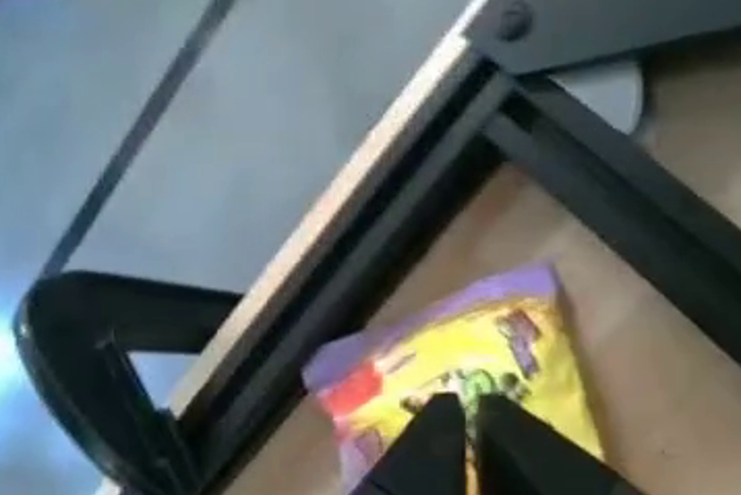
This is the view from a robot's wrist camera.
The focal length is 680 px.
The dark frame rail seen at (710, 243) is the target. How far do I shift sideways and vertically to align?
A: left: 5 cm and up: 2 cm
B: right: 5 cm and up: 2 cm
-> B
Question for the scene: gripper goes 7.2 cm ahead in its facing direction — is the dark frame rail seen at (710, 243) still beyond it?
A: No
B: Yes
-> A
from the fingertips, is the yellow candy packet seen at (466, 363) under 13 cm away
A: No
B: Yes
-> B
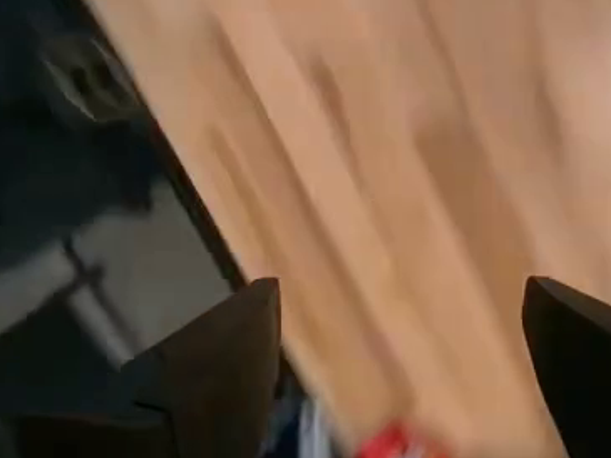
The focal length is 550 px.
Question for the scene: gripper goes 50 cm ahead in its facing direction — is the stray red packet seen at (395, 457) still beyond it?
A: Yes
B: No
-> B
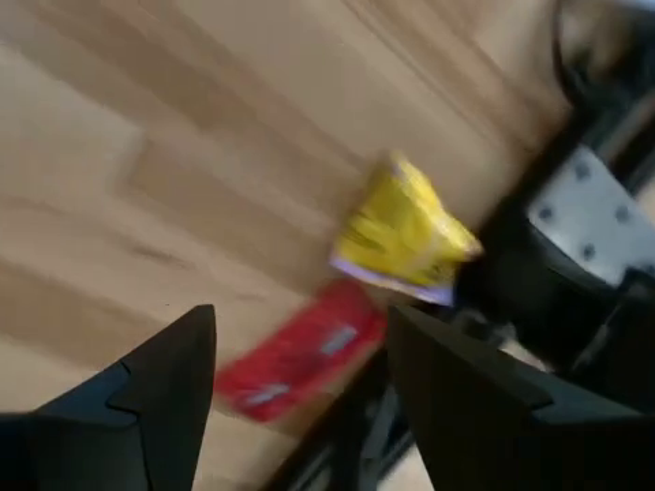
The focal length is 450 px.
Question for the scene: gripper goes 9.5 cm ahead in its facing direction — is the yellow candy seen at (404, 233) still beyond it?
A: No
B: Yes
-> B
